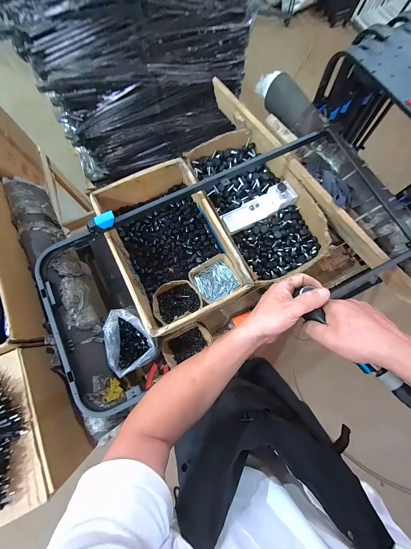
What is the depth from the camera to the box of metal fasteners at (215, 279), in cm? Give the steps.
Edge pixels: (196, 290), (233, 270)
Actual span across the line of sight ≈ 15.5 cm
Span in pixels = √((233 - 196)² + (290 - 270)²) = 42 px
Focal length ≈ 210 px
Distance = focal length · actual span / span in pixels = 210 · 15.5 / 42 = 77.5 cm
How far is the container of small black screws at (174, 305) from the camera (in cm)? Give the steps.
Edge pixels: (154, 317), (200, 295)
Actual span across the line of sight ≈ 18.1 cm
Span in pixels = √((200 - 154)² + (317 - 295)²) = 51 px
Distance = focal length · actual span / span in pixels = 210 · 18.1 / 51 = 74.5 cm
